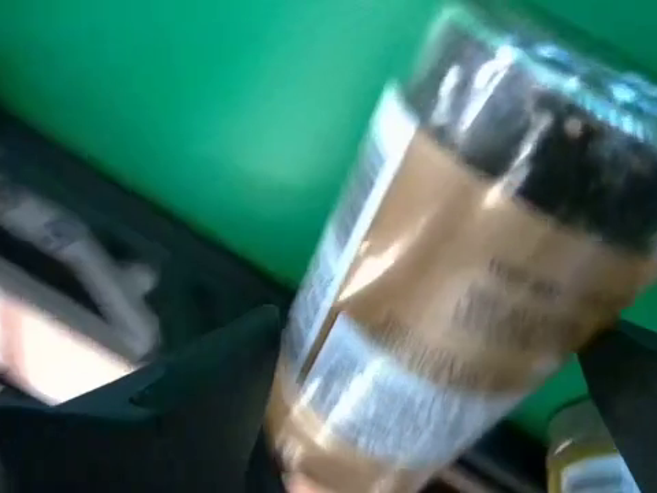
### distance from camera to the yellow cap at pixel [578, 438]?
Seen from the camera, the yellow cap at pixel [578, 438] lies at a depth of 0.135 m.

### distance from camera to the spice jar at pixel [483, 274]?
Seen from the camera, the spice jar at pixel [483, 274] lies at a depth of 0.072 m.

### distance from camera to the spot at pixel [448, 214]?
Seen from the camera, the spot at pixel [448, 214] lies at a depth of 0.070 m.

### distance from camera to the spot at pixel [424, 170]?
Seen from the camera, the spot at pixel [424, 170] lies at a depth of 0.070 m.

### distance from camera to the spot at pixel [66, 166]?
Seen from the camera, the spot at pixel [66, 166] lies at a depth of 0.156 m.

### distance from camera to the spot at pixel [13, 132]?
Seen from the camera, the spot at pixel [13, 132] lies at a depth of 0.155 m.

